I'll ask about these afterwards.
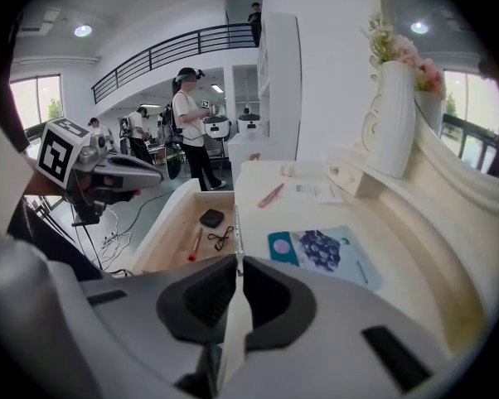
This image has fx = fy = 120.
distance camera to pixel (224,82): 228.8 centimeters
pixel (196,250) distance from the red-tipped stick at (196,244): 2.0 centimeters
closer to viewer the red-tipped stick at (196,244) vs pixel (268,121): the red-tipped stick at (196,244)
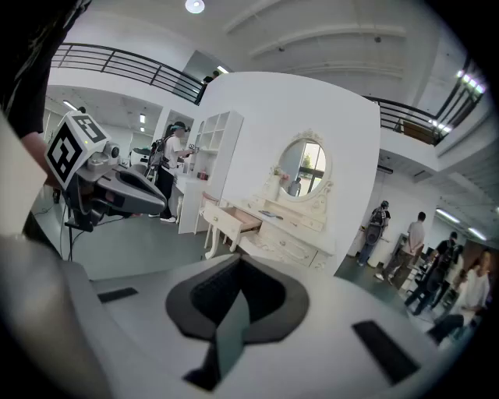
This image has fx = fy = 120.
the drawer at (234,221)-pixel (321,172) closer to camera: the drawer at (234,221)
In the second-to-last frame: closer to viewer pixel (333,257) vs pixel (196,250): pixel (333,257)
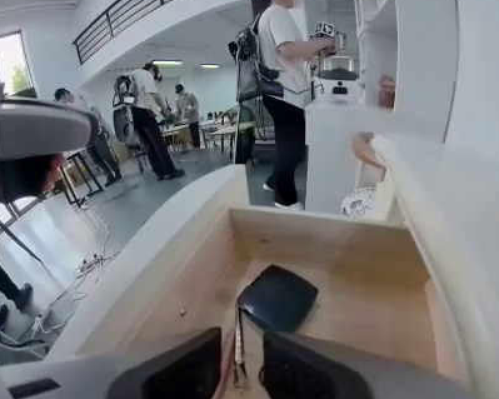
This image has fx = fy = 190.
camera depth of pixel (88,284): 98.2 centimeters
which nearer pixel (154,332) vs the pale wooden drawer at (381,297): pixel (154,332)
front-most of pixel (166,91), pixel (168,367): pixel (168,367)
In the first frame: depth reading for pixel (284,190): 30.8 centimeters
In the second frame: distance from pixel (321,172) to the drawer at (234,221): 86.5 centimeters
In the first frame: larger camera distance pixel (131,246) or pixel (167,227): pixel (131,246)
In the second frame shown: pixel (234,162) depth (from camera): 167.4 centimeters
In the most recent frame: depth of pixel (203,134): 337.4 centimeters
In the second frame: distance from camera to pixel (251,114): 148.6 centimeters
